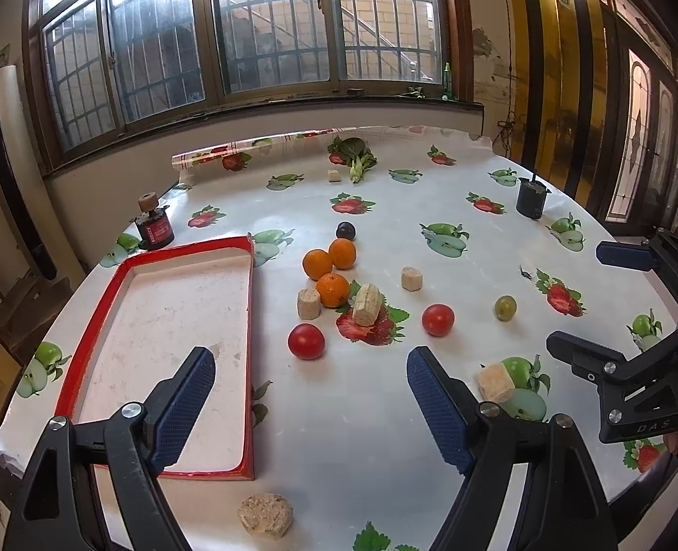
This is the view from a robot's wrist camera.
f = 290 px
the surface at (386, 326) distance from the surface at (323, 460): 14 cm
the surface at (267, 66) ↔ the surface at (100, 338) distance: 153 cm
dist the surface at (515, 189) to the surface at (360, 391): 58 cm
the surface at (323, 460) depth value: 18 cm
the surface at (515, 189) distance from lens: 55 cm
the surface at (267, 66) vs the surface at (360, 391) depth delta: 99 cm
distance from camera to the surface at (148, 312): 30 cm
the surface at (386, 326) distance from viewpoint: 28 cm
